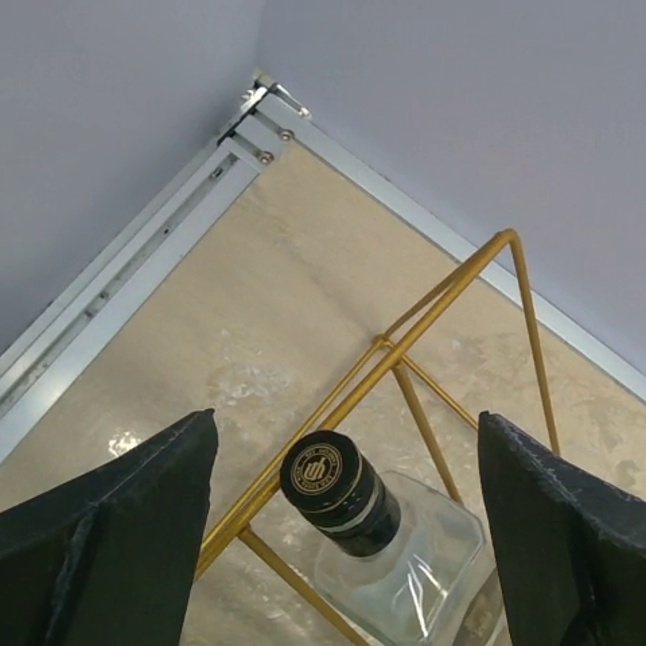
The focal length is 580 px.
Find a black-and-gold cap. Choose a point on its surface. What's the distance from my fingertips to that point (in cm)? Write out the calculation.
Where the fingertips would meet: at (346, 423), depth ≈ 14.8 cm
Black-and-gold cap: at (334, 490), depth ≈ 18.7 cm
Ahead = object depth - fingertip depth = 18.7 - 14.8 = 3.9 cm
Right of the fingertips ≈ -0.6 cm
Down from the fingertips ≈ 2.8 cm
Straight-line distance = sqrt(ahead^2 + right^2 + down^2) = sqrt(3.9^2 + (-0.6)^2 + 2.8^2) = 4.8 cm
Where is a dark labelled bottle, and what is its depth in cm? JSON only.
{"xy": [405, 578], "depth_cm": 23.4}
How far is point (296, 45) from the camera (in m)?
0.452
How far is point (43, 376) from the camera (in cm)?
39.0
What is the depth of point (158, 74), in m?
0.359
